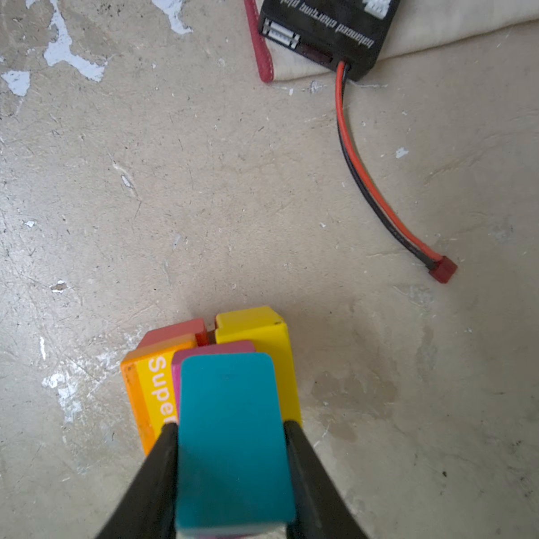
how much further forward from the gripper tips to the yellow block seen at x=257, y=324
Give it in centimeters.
3.8 centimeters
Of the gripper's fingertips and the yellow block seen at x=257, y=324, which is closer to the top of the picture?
the yellow block seen at x=257, y=324
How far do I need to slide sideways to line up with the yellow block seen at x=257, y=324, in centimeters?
right 1.3 centimeters
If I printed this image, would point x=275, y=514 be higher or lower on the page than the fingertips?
lower
